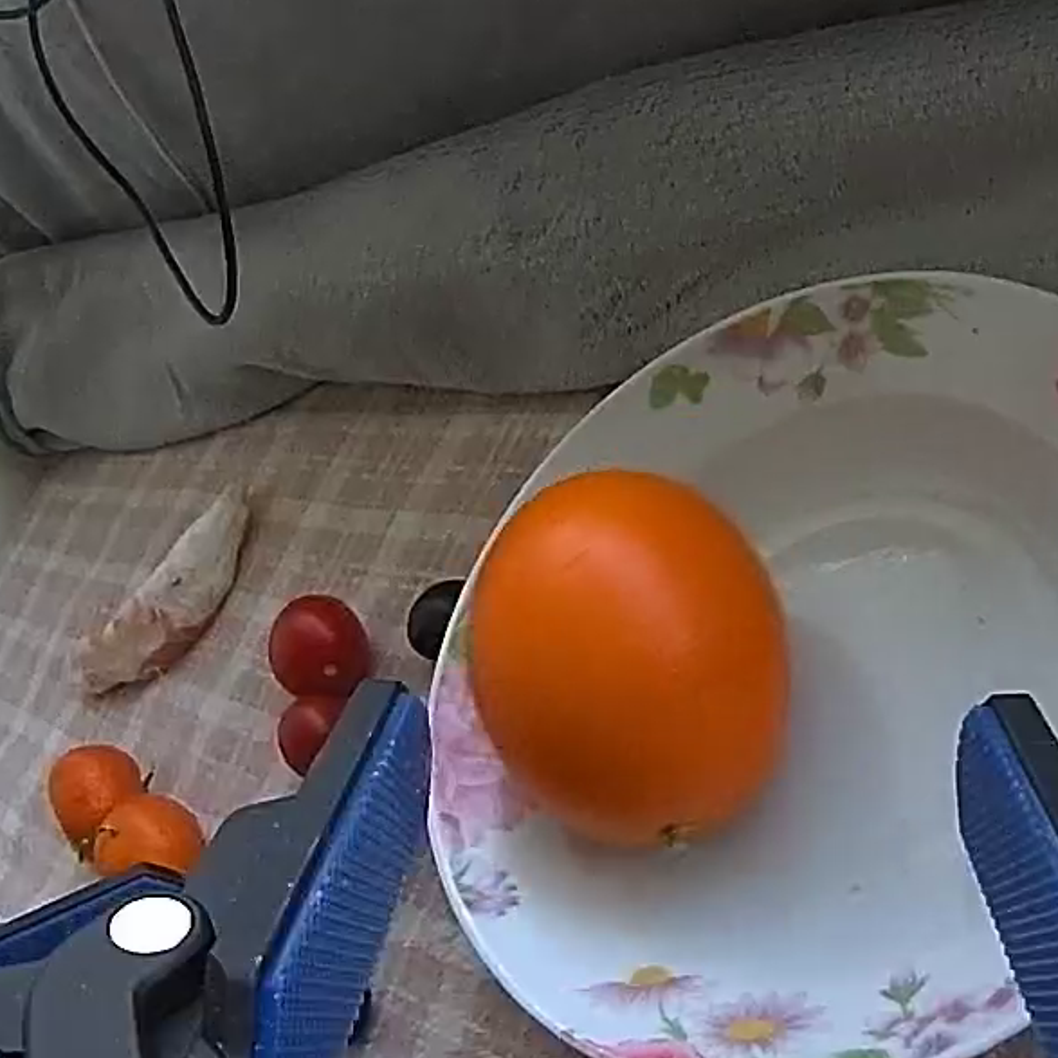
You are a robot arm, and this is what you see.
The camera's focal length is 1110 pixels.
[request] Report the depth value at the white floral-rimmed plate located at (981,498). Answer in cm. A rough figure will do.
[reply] 23
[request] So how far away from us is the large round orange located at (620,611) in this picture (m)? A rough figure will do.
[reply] 0.20
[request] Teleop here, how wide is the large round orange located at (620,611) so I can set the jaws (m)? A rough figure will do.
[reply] 0.06
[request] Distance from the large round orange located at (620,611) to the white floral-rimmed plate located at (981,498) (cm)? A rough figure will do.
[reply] 8
